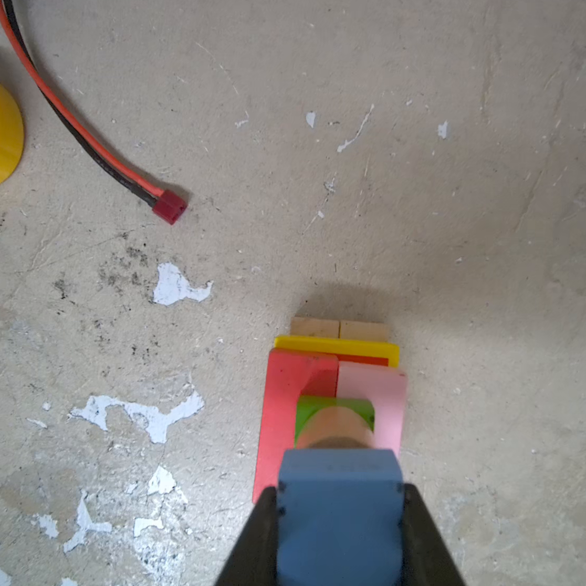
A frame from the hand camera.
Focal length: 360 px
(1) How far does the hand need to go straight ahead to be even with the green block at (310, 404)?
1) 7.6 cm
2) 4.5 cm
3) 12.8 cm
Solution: 2) 4.5 cm
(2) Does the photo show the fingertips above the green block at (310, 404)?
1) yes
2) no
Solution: 2) no
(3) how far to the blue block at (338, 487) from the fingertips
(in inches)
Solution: 0.6 in
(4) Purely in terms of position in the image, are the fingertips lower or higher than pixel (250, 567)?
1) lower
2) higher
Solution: 2) higher
